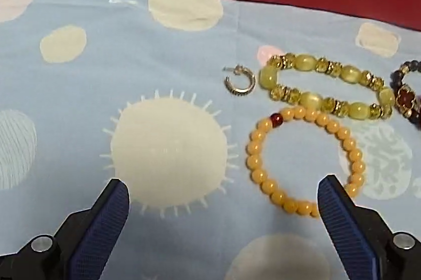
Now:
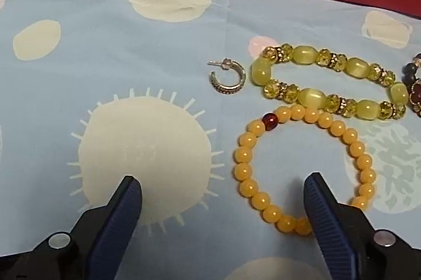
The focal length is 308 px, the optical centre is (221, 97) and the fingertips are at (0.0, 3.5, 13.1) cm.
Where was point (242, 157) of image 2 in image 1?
[253, 149]
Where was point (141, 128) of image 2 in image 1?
[166, 125]
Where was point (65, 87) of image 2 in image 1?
[95, 88]
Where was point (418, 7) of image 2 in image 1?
[408, 19]
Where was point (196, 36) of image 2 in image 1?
[211, 44]
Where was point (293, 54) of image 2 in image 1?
[295, 62]
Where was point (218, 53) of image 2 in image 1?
[231, 60]
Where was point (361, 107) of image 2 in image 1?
[353, 108]
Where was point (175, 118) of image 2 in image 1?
[195, 116]
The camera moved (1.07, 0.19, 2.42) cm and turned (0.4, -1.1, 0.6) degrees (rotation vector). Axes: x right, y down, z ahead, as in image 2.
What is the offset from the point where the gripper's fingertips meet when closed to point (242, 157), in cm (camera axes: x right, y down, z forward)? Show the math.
Match in image 1: (253, 149)
Lens distortion: small
Corrected for the turn = (253, 149) rotated by (-0.4, 1.1, -0.6) degrees = (260, 151)
Disparity in x = 260 - 242 = 18 px
Pixels from centre = 260 - 221 = 39 px
Depth = (focal length × move right - pixels from centre × move ahead) / disparity = (308 × 1.07 - 39 × 2.42) / 18 = (329.56 - 94.38) / 18 = 235.18 / 18 = 13.1 cm
Right of the camera = (x - centre x) × depth / focal length = (242 - 221) × 13.1 / 308 = 0.9 cm
Down from the camera = (y - centre y) × depth / focal length = (157 - 97) × 13.1 / 308 = 2.6 cm
From the fingertips = (right, down, depth) - fingertips = (0.9, 2.6, 13.1) - (0.0, 3.5, 13.1) = (0.9, -0.9, 0.0) cm
Is that point where the fingertips would close? yes
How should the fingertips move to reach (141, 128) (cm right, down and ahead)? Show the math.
Match in image 1: (166, 125)
Lens distortion: small
Corrected for the turn = (166, 125) rotated by (-0.4, 1.1, -0.6) degrees = (172, 128)
Disparity in x = 172 - 141 = 31 px
Pixels from centre = 172 - 221 = -49 px
Depth = (focal length × move right - pixels from centre × move ahead) / disparity = (308 × 1.07 - (-49) × 2.42) / 31 = (329.56 - (-118.58)) / 31 = 448.14 / 31 = 14.5 cm
Right of the camera = (x - centre x) × depth / focal length = (141 - 221) × 14.5 / 308 = -3.8 cm
Down from the camera = (y - centre y) × depth / focal length = (128 - 97) × 14.5 / 308 = 1.5 cm
From the fingertips = (right, down, depth) - fingertips = (-3.8, 1.5, 14.5) - (0.0, 3.5, 13.1) = (-3.8, -2.0, 1.4) cm
Is that point where the fingertips would close? no
